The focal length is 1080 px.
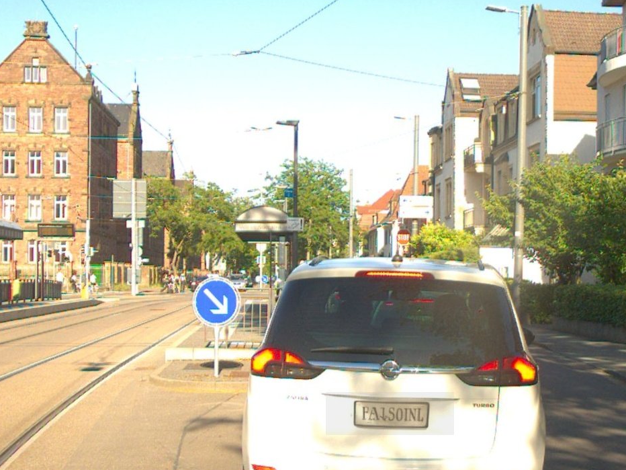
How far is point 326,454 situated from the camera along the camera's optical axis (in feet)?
19.5

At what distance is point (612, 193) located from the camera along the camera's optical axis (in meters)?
28.3

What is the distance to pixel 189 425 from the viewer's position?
11.1 m

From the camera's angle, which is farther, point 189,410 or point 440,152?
point 440,152

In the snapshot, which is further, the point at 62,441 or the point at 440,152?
the point at 440,152

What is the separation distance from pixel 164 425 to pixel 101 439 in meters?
1.06

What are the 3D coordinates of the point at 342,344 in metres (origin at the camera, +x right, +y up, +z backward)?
(0.16, -0.57, -5.91)

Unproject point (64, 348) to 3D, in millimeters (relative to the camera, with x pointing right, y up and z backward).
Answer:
(-5180, -2262, -22722)

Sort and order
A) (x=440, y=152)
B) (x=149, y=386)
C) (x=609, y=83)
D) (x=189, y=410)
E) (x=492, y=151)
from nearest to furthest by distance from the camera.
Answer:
(x=189, y=410), (x=149, y=386), (x=609, y=83), (x=492, y=151), (x=440, y=152)

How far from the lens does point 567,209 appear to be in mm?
30105

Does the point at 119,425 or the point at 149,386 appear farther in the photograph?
the point at 149,386

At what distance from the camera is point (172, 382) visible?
14582 mm

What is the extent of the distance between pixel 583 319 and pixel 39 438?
66.6 ft

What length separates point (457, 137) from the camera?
2640 inches

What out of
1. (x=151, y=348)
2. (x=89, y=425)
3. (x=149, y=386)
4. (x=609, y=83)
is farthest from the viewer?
(x=609, y=83)

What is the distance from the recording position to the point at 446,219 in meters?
70.0

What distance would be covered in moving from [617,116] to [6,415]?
3099cm

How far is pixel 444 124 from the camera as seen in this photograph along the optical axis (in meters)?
71.2

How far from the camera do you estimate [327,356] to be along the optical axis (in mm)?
6041

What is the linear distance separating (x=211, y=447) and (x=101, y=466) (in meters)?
1.19

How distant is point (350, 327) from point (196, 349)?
12.0m

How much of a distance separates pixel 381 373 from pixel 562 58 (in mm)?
46169

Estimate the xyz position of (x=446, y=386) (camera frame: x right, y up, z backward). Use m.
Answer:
(0.73, -0.79, -5.88)
